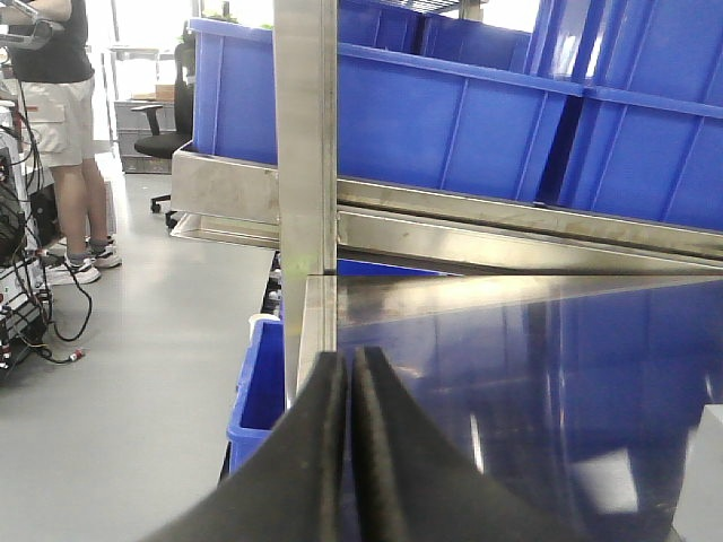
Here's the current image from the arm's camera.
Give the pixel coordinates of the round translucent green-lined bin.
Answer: Round translucent green-lined bin not visible.
Measured from the camera, is the person at (57,125) farther than point (130,261)? (Y/N)
Answer: N.
